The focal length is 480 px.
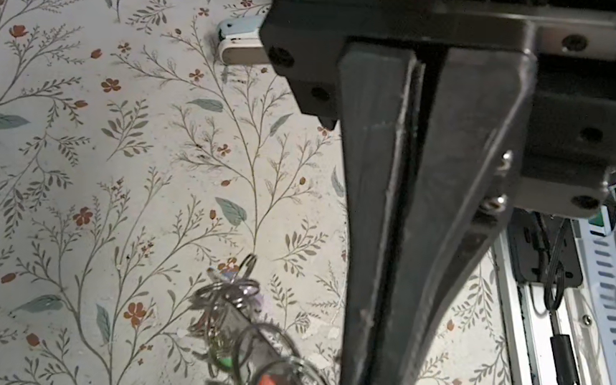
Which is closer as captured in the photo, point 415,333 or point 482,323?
point 415,333

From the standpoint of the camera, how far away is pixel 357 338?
0.107 m

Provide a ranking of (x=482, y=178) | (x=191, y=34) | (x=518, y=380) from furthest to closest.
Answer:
(x=191, y=34)
(x=518, y=380)
(x=482, y=178)

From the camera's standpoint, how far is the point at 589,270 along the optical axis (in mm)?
470

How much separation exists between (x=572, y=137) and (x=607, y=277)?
1.407 ft

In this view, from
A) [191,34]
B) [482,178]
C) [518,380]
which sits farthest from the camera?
[191,34]

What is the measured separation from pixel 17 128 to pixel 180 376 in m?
0.251

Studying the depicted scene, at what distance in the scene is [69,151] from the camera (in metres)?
0.451

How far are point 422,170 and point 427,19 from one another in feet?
0.118

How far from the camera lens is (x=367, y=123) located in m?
0.113

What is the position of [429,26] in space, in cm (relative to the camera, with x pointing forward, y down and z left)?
(11.3, -3.8, -3.0)

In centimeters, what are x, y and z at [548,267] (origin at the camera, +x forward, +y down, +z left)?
(45.2, 6.7, -23.5)

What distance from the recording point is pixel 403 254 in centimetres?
10.6

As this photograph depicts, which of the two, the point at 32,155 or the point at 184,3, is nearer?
the point at 32,155

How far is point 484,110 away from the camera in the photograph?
0.343 ft

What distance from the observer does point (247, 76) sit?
51.2 cm

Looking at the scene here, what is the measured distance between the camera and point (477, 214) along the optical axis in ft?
0.422

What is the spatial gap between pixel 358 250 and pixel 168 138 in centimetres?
39.0

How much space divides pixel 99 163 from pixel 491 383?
1.265 ft

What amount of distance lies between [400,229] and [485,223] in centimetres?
3.5

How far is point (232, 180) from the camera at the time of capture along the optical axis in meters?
0.460

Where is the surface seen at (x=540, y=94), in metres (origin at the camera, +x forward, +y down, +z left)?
(0.116, -0.023, -0.060)

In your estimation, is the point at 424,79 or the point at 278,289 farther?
the point at 278,289
